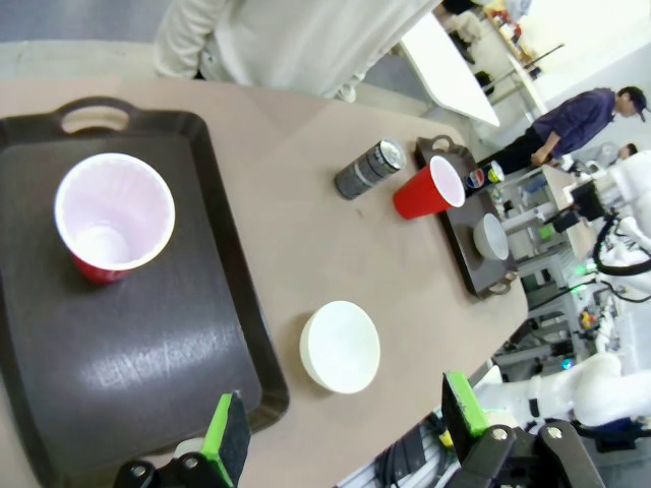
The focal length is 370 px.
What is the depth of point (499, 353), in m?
2.381
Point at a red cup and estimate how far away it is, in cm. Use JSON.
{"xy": [434, 190], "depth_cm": 59.1}
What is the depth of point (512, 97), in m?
3.336
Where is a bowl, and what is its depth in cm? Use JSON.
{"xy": [340, 341], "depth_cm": 43.6}
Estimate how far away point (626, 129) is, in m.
2.490
